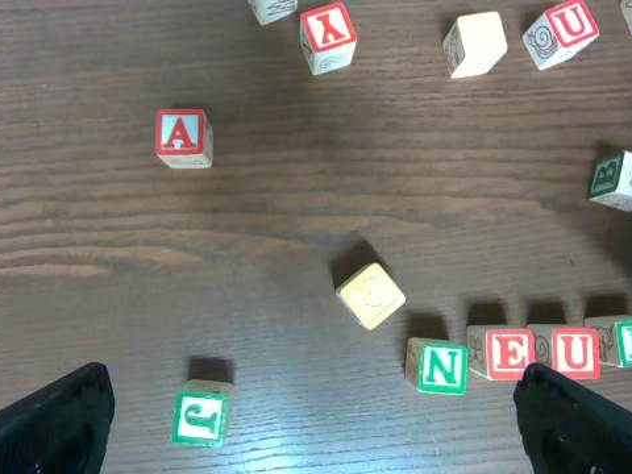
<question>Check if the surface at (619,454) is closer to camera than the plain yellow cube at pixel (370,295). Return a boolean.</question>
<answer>True</answer>
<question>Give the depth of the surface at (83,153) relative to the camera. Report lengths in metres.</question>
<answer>0.290 metres</answer>
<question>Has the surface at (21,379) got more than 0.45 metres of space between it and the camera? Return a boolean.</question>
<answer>False</answer>
